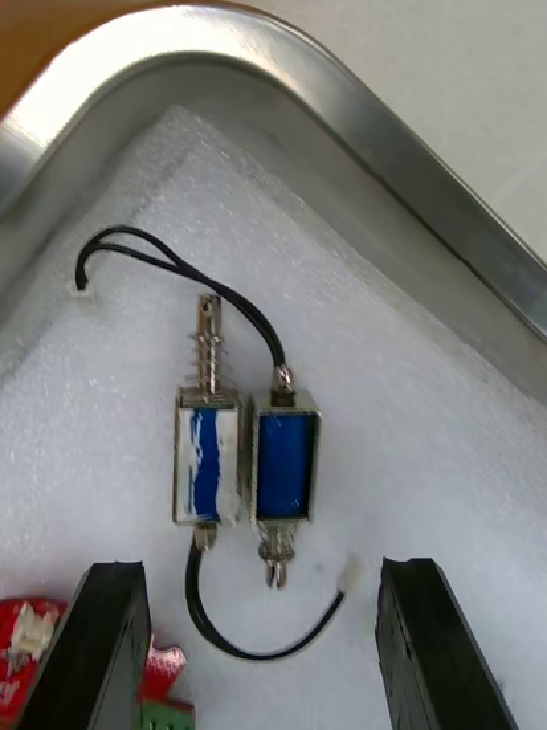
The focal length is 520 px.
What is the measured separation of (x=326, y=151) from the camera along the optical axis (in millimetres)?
101

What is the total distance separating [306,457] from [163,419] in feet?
0.12

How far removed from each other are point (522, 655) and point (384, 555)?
57 millimetres

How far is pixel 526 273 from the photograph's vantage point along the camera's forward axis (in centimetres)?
10.6

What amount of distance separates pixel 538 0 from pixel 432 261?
76 mm

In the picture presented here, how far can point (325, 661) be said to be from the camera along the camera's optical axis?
0.15 metres

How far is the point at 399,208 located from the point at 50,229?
7.4cm

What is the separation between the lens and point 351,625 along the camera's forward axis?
153mm

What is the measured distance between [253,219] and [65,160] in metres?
0.04

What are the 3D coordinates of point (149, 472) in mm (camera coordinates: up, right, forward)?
(-27, -32, 135)

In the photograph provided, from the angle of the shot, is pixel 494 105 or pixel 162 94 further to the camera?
pixel 494 105

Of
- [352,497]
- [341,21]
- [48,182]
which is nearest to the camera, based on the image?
[48,182]

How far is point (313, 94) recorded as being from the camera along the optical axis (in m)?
0.09

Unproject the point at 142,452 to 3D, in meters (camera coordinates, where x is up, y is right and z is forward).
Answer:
(-0.022, -0.033, 0.133)

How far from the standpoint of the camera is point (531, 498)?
0.15m

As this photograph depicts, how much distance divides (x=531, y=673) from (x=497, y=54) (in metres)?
0.18

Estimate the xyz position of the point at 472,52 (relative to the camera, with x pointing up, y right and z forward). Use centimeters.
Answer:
(7.9, 5.0, 12.5)

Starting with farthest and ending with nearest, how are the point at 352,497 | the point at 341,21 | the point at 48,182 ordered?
the point at 352,497 → the point at 341,21 → the point at 48,182

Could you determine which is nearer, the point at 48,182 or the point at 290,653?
the point at 48,182

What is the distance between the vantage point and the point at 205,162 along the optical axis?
12.0 cm

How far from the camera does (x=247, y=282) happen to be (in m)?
0.13

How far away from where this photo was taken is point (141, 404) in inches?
5.14
